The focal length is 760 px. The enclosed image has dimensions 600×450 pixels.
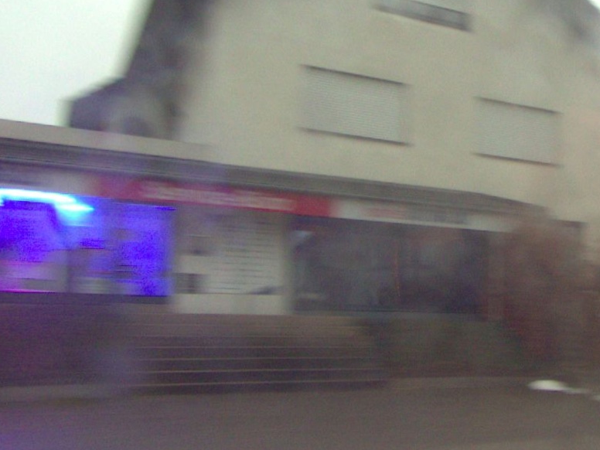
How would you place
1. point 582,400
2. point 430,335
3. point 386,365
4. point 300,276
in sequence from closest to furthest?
point 582,400 → point 386,365 → point 430,335 → point 300,276

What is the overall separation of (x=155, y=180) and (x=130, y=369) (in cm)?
332

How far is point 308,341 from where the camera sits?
48.1 feet

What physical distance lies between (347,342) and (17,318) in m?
5.55

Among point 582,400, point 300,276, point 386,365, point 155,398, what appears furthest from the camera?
point 300,276

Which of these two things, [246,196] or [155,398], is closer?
[155,398]

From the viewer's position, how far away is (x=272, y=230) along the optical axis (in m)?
16.3

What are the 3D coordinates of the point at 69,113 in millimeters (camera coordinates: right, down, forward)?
(-4023, -1885, 15310)

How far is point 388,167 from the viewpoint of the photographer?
1725 cm

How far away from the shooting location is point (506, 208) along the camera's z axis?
1659 centimetres

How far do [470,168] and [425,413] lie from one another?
8243 mm

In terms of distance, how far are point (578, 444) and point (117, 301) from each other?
920 cm

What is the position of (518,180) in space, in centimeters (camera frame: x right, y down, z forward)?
(534, -110, 1834)

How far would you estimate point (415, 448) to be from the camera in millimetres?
8522

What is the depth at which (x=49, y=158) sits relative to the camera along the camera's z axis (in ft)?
45.1

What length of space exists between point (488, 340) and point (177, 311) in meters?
6.15

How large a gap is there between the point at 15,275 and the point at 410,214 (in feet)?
24.3

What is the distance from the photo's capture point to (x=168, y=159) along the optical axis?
1563 centimetres

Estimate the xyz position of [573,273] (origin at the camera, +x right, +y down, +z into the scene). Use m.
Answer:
(5.24, 0.85, 14.09)

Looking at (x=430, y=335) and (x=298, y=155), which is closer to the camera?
(x=430, y=335)

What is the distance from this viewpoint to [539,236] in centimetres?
1583

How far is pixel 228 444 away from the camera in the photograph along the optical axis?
29.1 ft

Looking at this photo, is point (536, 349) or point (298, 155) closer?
point (536, 349)
